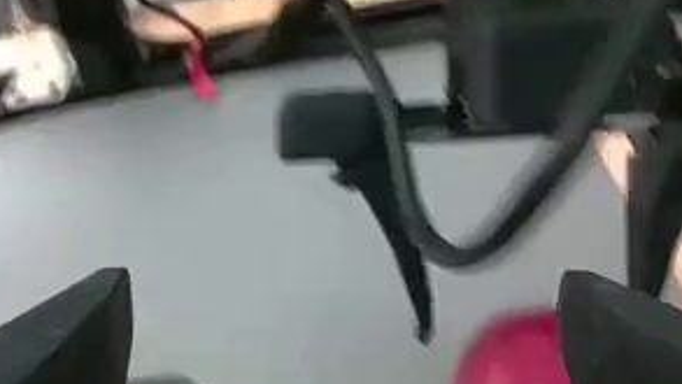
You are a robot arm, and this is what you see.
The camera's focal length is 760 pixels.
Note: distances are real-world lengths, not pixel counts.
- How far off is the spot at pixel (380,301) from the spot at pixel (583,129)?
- About 205 mm, straight-line.
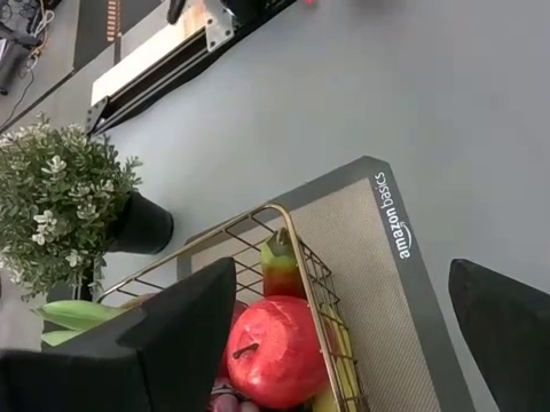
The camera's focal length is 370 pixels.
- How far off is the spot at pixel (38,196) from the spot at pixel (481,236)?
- About 406 mm, straight-line.
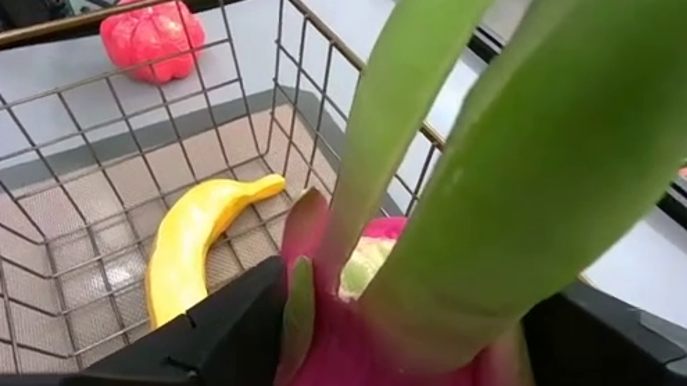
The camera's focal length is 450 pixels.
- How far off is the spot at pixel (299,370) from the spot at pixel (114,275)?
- About 235 mm, straight-line.
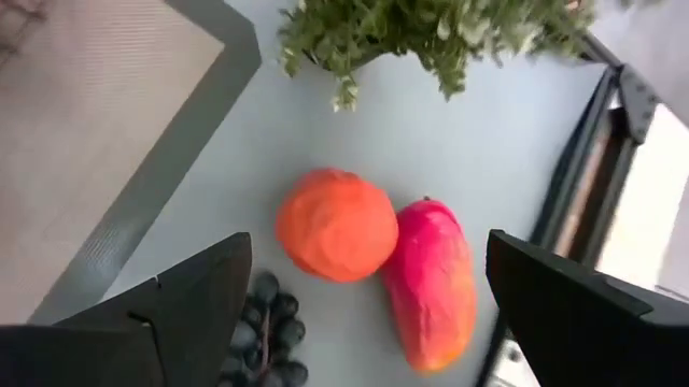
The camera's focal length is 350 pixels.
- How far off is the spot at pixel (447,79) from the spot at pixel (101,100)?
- About 207 mm, straight-line.
